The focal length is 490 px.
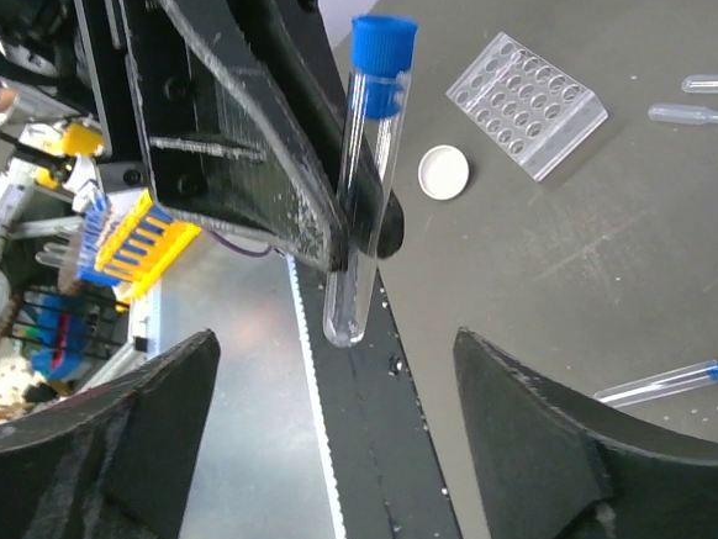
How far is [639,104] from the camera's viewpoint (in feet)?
1.248

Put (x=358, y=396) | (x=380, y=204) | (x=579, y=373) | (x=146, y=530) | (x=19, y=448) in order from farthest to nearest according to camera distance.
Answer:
(x=358, y=396)
(x=579, y=373)
(x=380, y=204)
(x=146, y=530)
(x=19, y=448)

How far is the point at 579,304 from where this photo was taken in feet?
1.196

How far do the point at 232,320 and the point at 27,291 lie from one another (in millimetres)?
2947

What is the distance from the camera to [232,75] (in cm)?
12.0

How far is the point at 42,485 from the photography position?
0.197 feet

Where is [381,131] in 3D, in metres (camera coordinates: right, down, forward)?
(0.005, -0.029, 0.103)

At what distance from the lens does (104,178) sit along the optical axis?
6.11 inches

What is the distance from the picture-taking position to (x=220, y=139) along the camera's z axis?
14.2 cm

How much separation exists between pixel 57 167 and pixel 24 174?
5.160ft

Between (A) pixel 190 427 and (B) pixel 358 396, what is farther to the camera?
(B) pixel 358 396

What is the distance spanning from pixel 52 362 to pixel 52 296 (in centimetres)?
42.1

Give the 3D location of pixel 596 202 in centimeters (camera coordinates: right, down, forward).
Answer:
(18.5, -5.2, 38.0)

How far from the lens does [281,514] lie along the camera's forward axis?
0.497m

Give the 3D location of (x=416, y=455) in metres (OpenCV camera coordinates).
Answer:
(0.049, 0.161, 0.416)

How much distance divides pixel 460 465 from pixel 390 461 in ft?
0.228

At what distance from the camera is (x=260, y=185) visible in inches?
5.24

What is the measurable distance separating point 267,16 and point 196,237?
77.5cm

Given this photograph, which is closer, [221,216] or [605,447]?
[605,447]

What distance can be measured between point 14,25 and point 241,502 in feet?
1.688

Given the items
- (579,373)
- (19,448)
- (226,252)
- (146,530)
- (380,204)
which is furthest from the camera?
(226,252)

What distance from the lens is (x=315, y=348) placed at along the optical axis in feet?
1.785

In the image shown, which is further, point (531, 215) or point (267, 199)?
point (531, 215)
